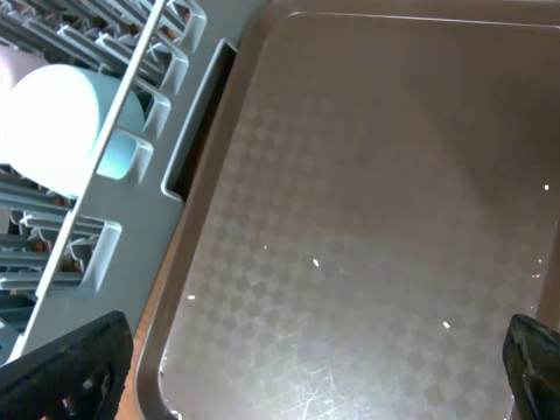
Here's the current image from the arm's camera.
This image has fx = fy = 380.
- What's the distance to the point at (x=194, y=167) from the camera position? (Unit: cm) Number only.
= 36.2
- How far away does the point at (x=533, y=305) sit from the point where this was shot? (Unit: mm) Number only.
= 235
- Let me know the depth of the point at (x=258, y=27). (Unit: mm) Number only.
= 362
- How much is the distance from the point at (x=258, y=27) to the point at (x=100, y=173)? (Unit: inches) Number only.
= 7.7
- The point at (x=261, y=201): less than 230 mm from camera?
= no
